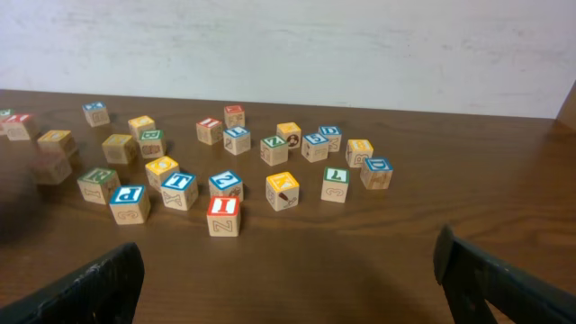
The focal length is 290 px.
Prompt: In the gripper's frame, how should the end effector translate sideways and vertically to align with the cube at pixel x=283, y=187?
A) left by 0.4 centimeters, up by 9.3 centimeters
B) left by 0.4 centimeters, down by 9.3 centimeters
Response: B)

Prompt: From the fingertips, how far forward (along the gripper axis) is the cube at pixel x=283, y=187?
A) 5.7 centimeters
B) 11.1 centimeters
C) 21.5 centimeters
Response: C)

